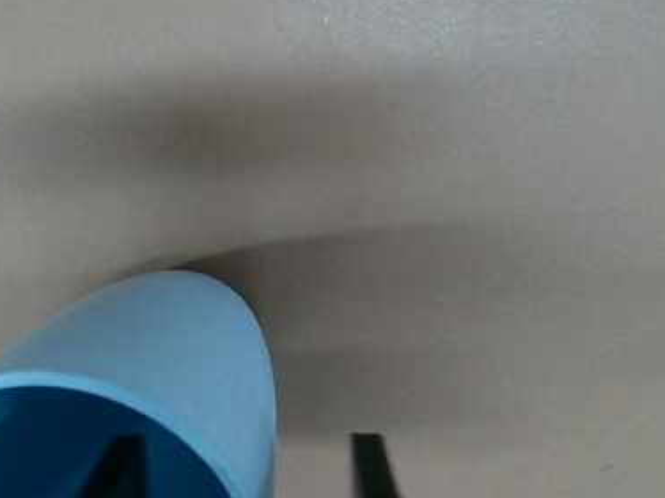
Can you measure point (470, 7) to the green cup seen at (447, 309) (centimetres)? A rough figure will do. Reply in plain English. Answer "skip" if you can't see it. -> skip
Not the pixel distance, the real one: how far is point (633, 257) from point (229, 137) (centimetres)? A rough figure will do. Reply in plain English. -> Point (633, 257) and point (229, 137) are 13cm apart.
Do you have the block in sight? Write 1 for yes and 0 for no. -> 0
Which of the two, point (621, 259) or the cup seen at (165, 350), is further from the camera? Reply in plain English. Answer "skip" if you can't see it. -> Seen from the camera, of point (621, 259) and the cup seen at (165, 350) the further one is point (621, 259).
